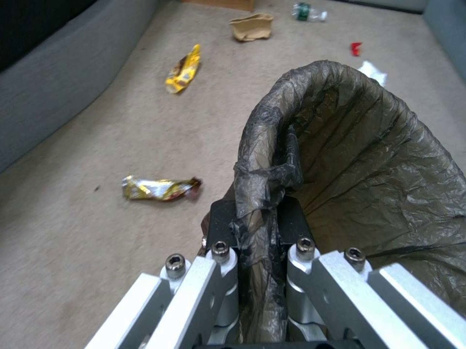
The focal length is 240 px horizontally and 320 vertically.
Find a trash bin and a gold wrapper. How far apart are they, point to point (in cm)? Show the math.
Trash bin: at (330, 141), depth ≈ 18.1 cm
Gold wrapper: at (160, 189), depth ≈ 56.8 cm
Gap in the image plane ≈ 25.1 cm
Depth gap = 56.8 − 18.1 = 38.7 cm
Straight-line distance = √(gap in the image plane² + depth gap²) = √(25.1² + 38.7²) = 46.1 cm
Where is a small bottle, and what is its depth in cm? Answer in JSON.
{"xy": [311, 15], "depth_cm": 119.6}
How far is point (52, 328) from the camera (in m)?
0.421
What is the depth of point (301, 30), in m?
1.119
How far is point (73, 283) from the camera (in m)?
0.463
